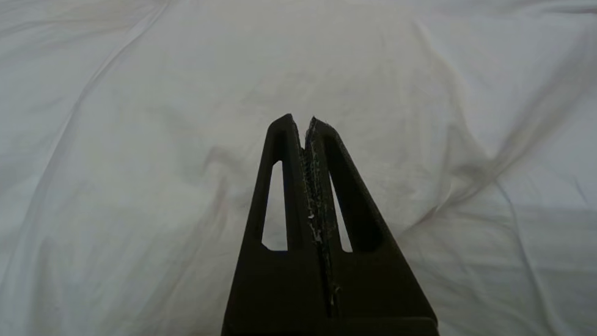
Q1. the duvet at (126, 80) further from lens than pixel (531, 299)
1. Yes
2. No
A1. 2

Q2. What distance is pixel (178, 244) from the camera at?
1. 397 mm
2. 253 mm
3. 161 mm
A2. 2

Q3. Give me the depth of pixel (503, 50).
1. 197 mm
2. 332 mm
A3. 2

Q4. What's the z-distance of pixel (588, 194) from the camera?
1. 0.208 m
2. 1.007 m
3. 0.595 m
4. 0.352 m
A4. 4

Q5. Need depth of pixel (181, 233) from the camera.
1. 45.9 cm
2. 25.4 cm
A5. 2

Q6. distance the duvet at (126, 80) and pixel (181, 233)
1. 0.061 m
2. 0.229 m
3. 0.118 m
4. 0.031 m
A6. 3

